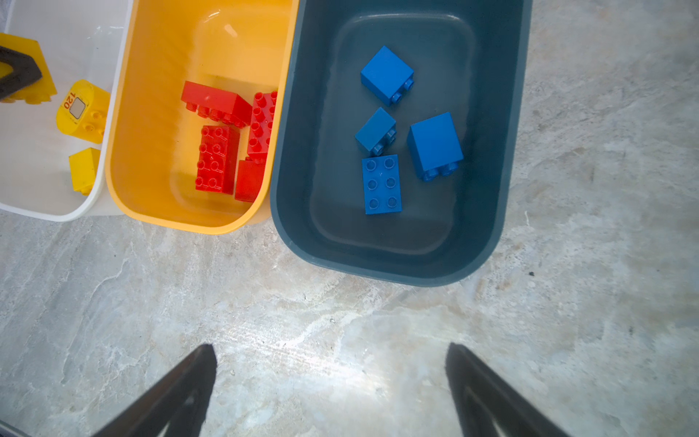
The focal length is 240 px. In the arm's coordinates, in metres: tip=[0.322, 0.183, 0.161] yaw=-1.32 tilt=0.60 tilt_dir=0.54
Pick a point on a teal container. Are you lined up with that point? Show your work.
Teal container: at (507, 151)
Spot straight below the gripper: (359, 289)
Offset right in the image ≈ 0.104 m
Offset up in the image ≈ 0.096 m
Image right, in the arm's axes = (cos(yaw), sin(yaw)) = (cos(-1.32), sin(-1.32)) = (0.248, -0.969)
Image up, in the arm's axes = (-sin(yaw), cos(yaw)) = (0.969, 0.248)
Move = offset right · image right + offset up · image up = 0.104 · (0.248, -0.969) + 0.096 · (0.969, 0.248) = (0.119, -0.077) m
Target = tip + move = (0.322, 0.183) + (0.119, -0.077) = (0.441, 0.106) m
Length of the move = √(0.119² + (-0.077)²) = 0.142 m
Lined up (within 0.02 m)? 0.142 ≥ 0.02, so no
